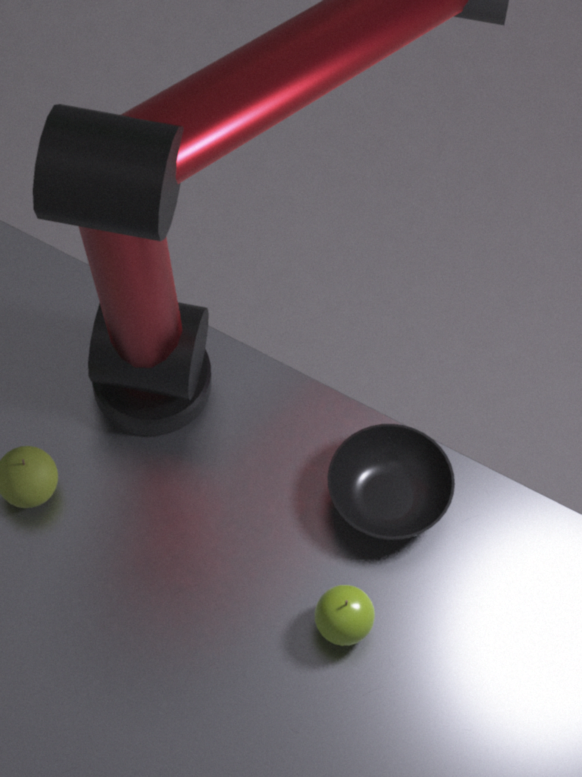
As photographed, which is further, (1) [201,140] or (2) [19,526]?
(2) [19,526]

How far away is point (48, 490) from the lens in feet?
6.71

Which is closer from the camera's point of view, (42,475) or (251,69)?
(251,69)

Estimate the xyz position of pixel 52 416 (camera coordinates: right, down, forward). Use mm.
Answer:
(-268, 31, 2132)

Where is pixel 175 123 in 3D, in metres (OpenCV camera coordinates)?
(-0.101, -0.232, 1.662)

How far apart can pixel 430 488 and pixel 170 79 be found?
138.6 centimetres

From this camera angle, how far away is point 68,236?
310.6 centimetres

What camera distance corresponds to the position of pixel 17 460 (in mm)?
2037

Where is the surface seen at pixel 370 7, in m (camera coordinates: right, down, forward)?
(0.076, -0.364, 1.815)

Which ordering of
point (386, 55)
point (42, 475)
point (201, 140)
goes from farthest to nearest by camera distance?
point (42, 475) > point (386, 55) > point (201, 140)

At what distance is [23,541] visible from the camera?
81.05 inches

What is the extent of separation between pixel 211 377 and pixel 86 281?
0.676 ft

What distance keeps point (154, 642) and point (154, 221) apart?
56.4cm

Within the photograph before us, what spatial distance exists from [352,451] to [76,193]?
1.908 feet

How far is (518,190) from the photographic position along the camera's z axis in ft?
10.41

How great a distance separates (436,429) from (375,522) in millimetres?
895

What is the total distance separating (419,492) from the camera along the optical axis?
209.4 cm

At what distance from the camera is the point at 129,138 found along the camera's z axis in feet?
5.30

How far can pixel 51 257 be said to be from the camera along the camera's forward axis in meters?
2.23

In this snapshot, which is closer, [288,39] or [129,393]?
[288,39]

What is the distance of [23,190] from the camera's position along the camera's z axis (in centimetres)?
314.6

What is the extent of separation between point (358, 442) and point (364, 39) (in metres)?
0.48

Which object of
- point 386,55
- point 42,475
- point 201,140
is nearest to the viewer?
point 201,140
